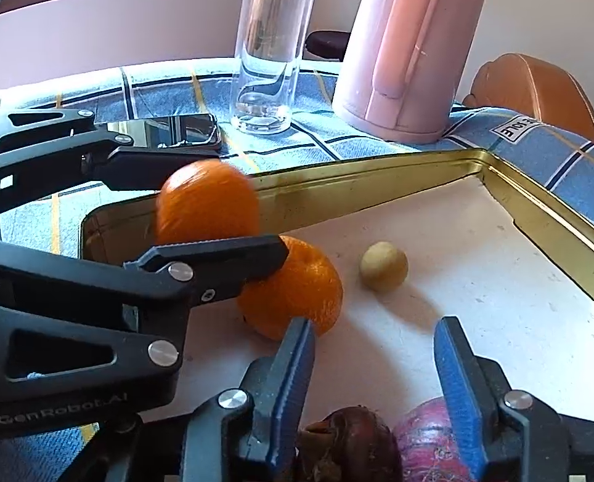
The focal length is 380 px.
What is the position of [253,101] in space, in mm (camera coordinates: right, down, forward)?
(-44, -129, 337)

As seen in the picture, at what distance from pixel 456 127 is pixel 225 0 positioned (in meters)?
1.628

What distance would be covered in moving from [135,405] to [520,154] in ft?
1.290

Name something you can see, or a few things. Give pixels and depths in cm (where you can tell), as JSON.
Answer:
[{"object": "glass bottle", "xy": [278, 21]}, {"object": "phone", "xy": [164, 129], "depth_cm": 31.6}, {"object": "motion-blurred orange", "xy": [207, 203], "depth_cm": 12.7}, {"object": "red radish", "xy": [439, 465], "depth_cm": 8.9}, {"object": "small yellow-green fruit", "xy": [383, 266], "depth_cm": 19.2}, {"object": "gold-rimmed tray", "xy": [577, 231], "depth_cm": 21.4}]

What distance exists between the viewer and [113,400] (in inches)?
2.83

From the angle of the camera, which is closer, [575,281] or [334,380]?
[334,380]

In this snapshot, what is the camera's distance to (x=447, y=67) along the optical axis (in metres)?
0.336

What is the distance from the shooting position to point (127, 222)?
16.8 centimetres

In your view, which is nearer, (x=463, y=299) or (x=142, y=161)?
(x=142, y=161)

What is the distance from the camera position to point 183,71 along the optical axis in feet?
1.272

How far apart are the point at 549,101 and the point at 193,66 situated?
3.697ft

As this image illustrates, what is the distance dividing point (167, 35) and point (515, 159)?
1.521m

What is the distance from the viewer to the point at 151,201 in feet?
0.553

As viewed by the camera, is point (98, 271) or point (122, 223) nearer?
point (98, 271)

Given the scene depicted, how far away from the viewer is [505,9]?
67.10 inches

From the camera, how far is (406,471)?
0.309 ft

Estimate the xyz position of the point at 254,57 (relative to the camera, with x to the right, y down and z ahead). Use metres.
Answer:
(-0.044, -0.163, 0.312)

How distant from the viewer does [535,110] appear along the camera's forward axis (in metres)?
0.985
